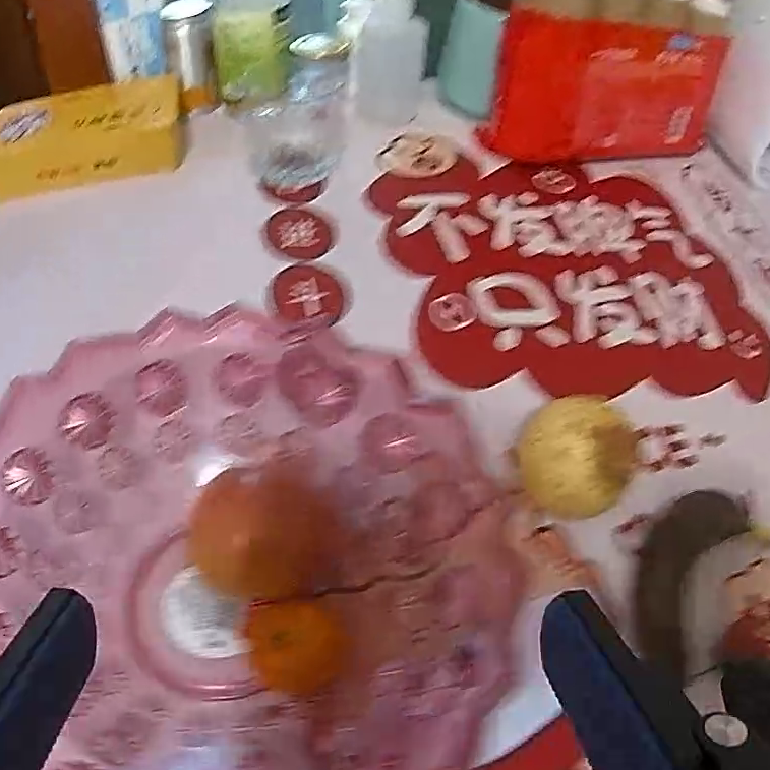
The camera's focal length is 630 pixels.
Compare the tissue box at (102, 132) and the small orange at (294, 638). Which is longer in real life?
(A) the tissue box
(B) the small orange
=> A
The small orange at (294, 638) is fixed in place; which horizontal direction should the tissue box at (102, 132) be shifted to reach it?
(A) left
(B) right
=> B
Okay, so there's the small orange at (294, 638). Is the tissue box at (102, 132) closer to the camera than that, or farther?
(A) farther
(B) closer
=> A
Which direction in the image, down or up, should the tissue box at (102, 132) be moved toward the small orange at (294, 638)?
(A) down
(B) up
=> A
